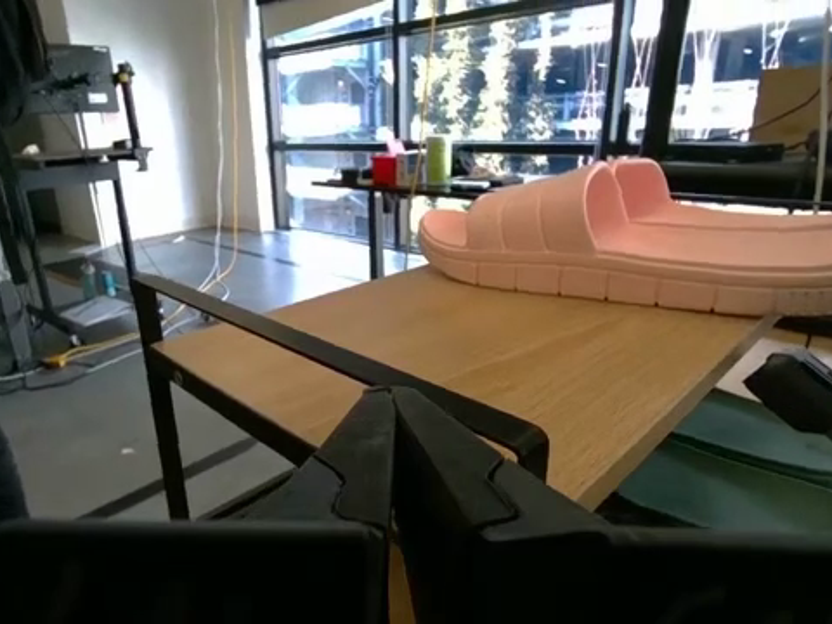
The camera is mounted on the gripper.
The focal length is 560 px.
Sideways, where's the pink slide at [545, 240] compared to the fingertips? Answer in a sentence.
It comes to 3.8 inches right.
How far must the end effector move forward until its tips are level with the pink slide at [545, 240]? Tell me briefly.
Approx. 7.6 inches.
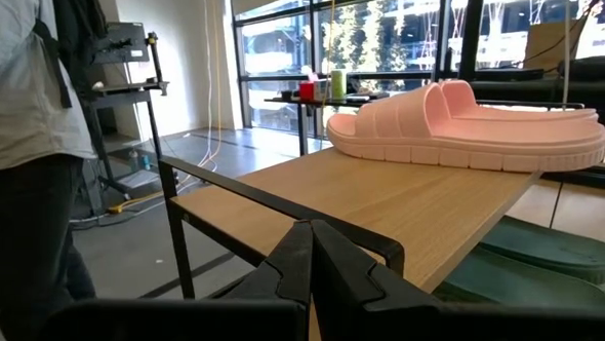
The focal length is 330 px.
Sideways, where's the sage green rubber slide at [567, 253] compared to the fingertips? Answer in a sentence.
It comes to 11.9 inches right.
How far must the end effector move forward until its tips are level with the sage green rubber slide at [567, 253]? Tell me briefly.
Approx. 8.4 inches.
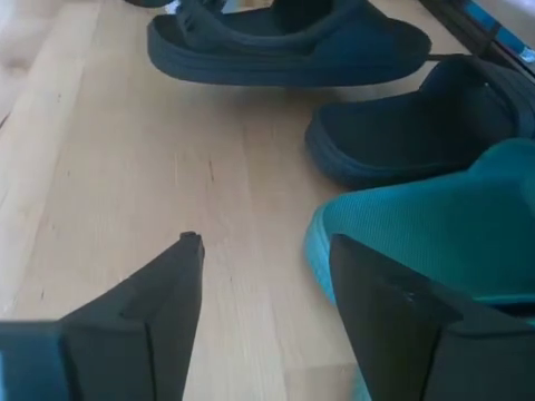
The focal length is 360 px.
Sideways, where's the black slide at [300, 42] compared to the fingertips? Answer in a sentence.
It comes to 1.5 inches right.
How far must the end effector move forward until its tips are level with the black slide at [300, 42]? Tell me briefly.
Approx. 7.3 inches.
